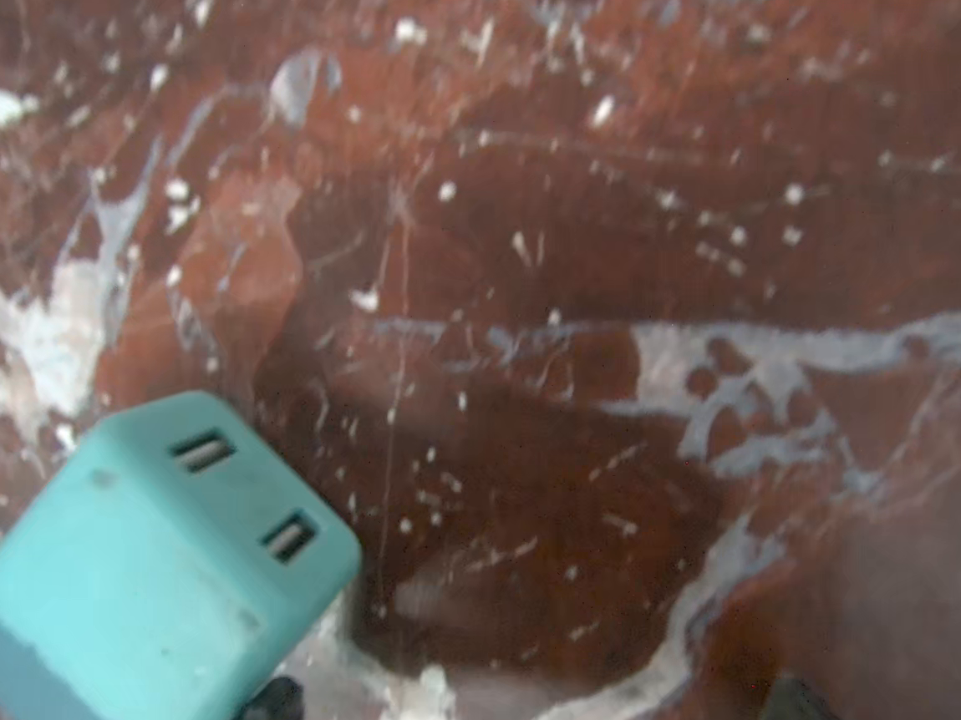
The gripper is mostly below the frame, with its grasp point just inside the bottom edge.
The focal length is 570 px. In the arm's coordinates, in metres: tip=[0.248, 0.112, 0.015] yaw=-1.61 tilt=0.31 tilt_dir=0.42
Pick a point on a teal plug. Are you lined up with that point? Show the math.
Teal plug: at (177, 557)
Going straight down, the gripper lands at: (527, 670)
Offset right in the picture ≈ -0.043 m
Offset up in the picture ≈ 0.032 m
Picture right, in the arm's axes = (cos(yaw), sin(yaw)) = (cos(-1.61), sin(-1.61)) = (-0.039, -0.999)
Picture up, in the arm's axes = (-sin(yaw), cos(yaw)) = (0.999, -0.039)
Move = offset right · picture right + offset up · picture up = -0.043 · (-0.039, -0.999) + 0.032 · (0.999, -0.039) = (0.034, 0.042) m
Goal = tip + move = (0.248, 0.112) + (0.034, 0.042) = (0.282, 0.154) m
Length of the move = √(0.034² + 0.042²) = 0.054 m
Lined up (within 0.02 m)? 0.054 ≥ 0.02, so no
